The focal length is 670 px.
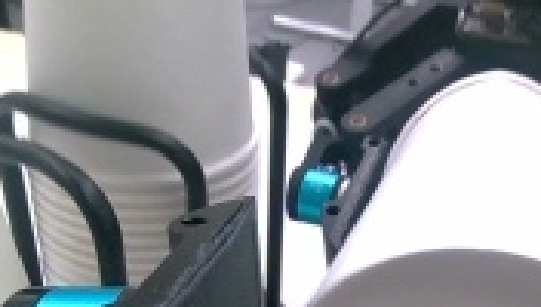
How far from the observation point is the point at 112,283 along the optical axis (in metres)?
0.185

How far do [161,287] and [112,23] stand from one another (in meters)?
0.127

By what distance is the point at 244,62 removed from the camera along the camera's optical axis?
0.227 metres

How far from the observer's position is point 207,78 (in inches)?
8.30

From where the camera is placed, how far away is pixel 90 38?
200mm

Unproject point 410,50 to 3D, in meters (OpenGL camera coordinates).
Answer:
(0.046, 0.034, -0.220)

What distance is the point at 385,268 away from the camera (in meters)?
0.074

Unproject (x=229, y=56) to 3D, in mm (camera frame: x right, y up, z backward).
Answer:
(-11, 29, -217)

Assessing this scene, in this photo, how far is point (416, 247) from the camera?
74 mm

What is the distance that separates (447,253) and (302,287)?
28.0cm

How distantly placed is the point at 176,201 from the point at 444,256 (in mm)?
149

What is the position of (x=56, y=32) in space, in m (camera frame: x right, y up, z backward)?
(-0.056, 0.032, -0.205)

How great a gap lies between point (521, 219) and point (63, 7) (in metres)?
0.157

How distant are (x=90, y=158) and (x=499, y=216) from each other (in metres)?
0.155

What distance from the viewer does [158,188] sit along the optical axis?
0.212m

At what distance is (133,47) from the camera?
0.655 ft

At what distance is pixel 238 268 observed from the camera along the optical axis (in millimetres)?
104
